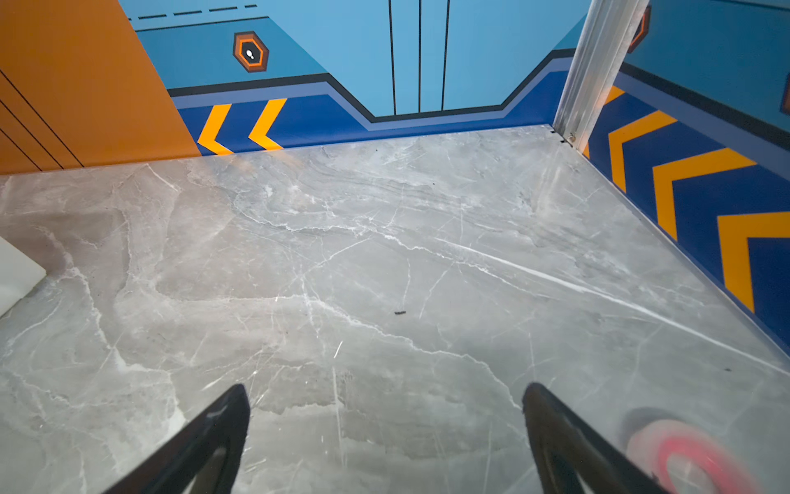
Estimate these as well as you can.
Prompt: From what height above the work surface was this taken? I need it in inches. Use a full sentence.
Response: The lens's height over the work surface is 7.3 in.

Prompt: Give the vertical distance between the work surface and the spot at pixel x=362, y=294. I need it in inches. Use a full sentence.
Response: Measured up from the work surface, the spot at pixel x=362, y=294 is at 0.0 in.

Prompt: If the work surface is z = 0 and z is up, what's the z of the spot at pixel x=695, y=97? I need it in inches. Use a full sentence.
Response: Measured up from the work surface, the spot at pixel x=695, y=97 is at 2.7 in.

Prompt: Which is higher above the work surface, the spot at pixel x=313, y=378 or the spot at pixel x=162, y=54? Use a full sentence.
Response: The one that's higher is the spot at pixel x=162, y=54.

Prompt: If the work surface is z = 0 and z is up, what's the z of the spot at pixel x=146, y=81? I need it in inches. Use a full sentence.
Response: Relative to the work surface, the height of the spot at pixel x=146, y=81 is 3.5 in.

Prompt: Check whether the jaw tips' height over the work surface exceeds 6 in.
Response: No.

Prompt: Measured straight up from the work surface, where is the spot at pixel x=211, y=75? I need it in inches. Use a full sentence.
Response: Relative to the work surface, the height of the spot at pixel x=211, y=75 is 3.5 in.

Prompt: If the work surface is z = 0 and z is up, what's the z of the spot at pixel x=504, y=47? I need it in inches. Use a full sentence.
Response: The spot at pixel x=504, y=47 is 3.3 in above the work surface.

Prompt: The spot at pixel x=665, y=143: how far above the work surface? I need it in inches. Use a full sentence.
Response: The spot at pixel x=665, y=143 is 0.9 in above the work surface.

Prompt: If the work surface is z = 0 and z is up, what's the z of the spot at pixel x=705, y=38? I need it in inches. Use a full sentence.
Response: Relative to the work surface, the height of the spot at pixel x=705, y=38 is 4.3 in.

